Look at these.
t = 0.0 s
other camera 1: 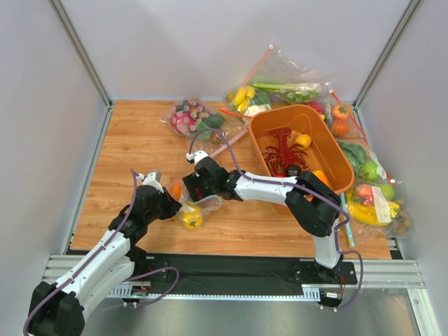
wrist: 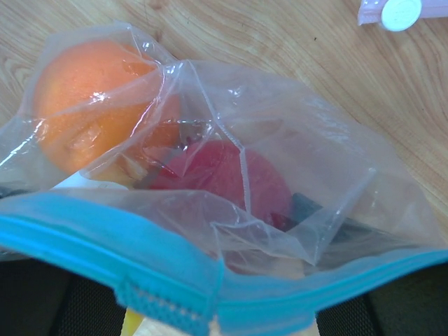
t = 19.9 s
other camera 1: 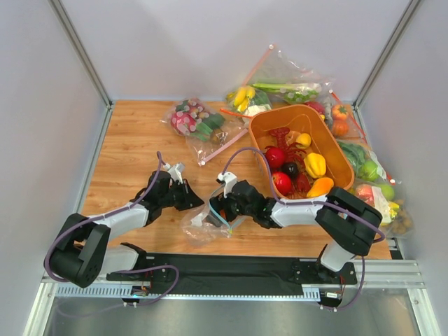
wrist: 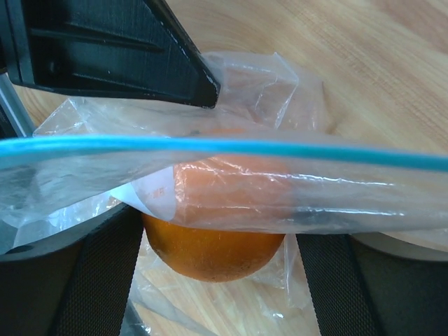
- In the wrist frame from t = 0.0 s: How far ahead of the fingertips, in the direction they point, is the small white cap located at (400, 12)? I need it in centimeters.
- 4.9 cm
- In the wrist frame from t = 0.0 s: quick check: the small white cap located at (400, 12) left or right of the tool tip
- right
